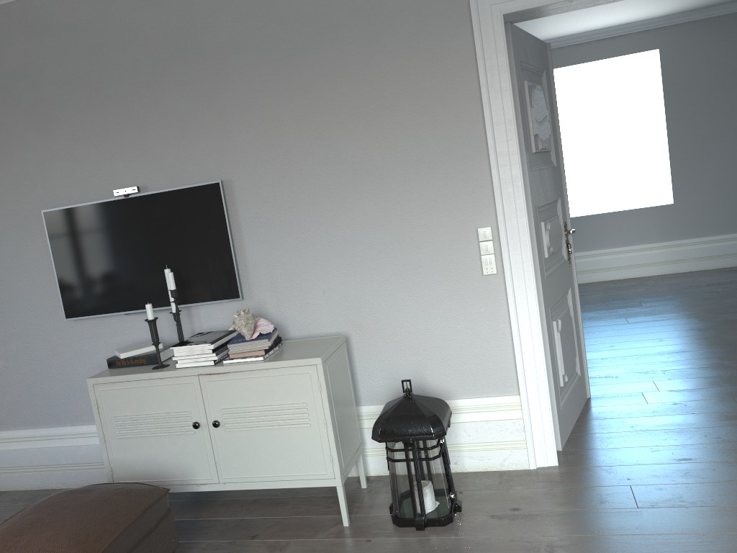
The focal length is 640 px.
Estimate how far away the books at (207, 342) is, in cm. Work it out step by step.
Endpoints: (170, 346), (235, 335)
Physical size ≈ 30.4 cm
Apparent size = √((235 − 170)² + (346 − 335)²) = 66 px
Depth = focal length × physical size / apparent size = 640 × 30.4 / 66 = 294.8 cm
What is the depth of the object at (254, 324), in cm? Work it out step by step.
Endpoints: (237, 311), (272, 331)
Physical size ≈ 18.3 cm
Apparent size = √((272 − 237)² + (331 − 311)²) = 40 px
Depth = focal length × physical size / apparent size = 640 × 18.3 / 40 = 292.8 cm
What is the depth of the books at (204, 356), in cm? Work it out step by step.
Endpoints: (174, 360), (228, 349)
Physical size ≈ 25.4 cm
Apparent size = √((228 − 174)² + (360 − 349)²) = 55 px
Depth = focal length × physical size / apparent size = 640 × 25.4 / 55 = 295.6 cm
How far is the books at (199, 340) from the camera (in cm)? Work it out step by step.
Endpoints: (170, 346), (235, 331)
Physical size ≈ 30.9 cm
Apparent size = √((235 − 170)² + (346 − 331)²) = 67 px
Depth = focal length × physical size / apparent size = 640 × 30.9 / 67 = 295.2 cm
